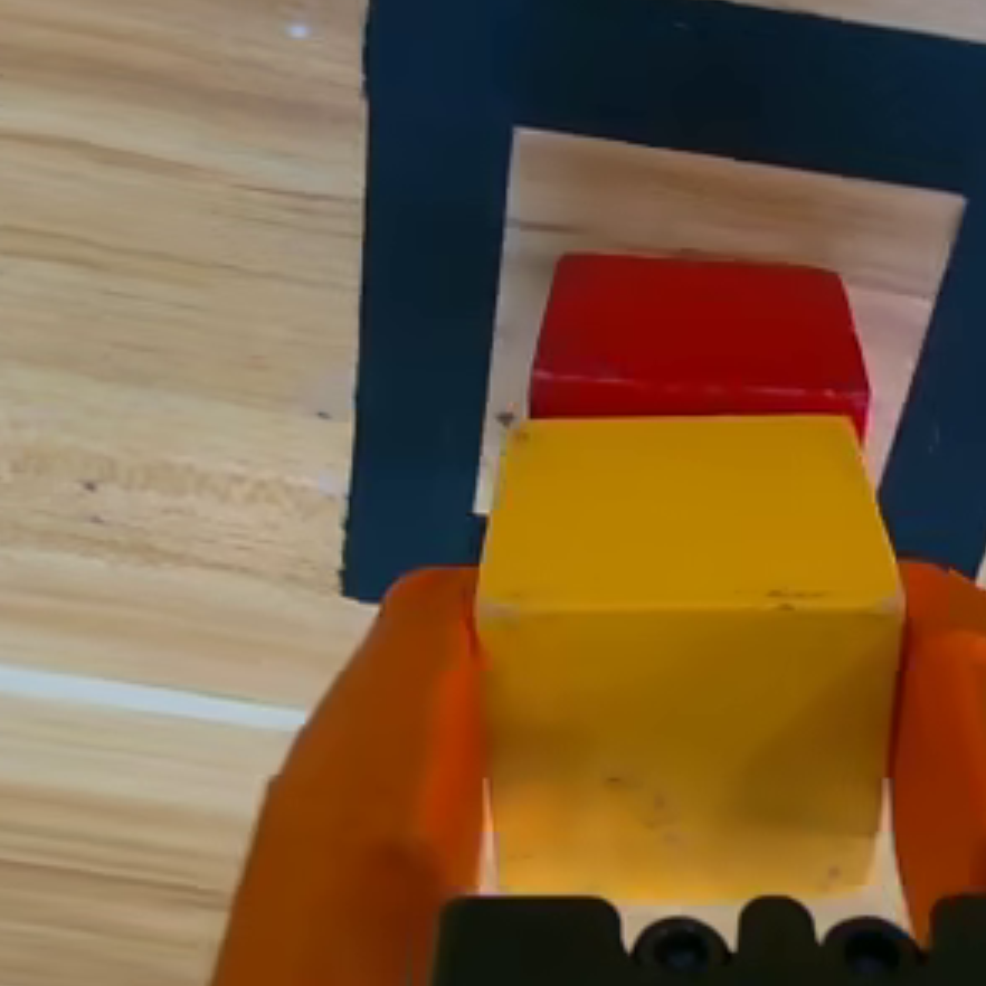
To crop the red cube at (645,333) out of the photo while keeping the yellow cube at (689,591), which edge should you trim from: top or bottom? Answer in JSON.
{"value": "top"}
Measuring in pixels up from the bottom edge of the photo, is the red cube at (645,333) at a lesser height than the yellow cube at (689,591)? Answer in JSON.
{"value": "no"}
